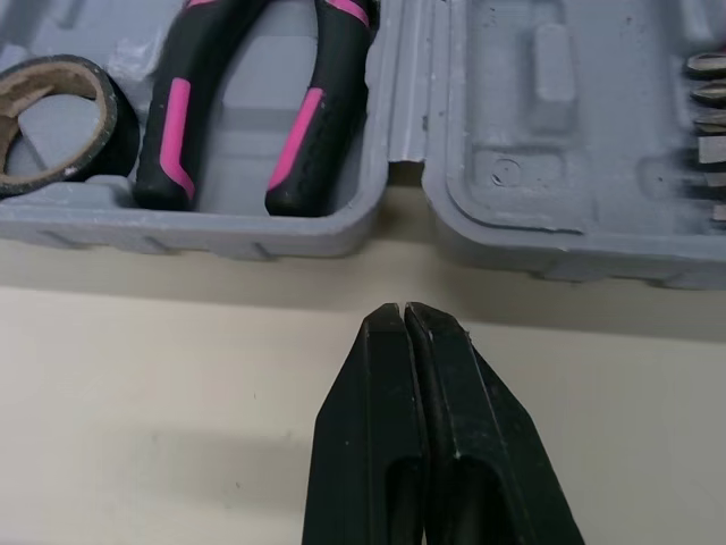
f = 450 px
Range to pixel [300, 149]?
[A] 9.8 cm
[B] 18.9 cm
A
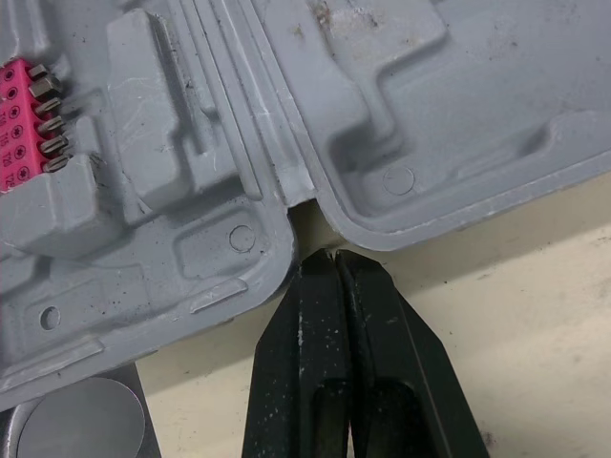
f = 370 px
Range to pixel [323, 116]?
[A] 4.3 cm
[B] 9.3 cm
B
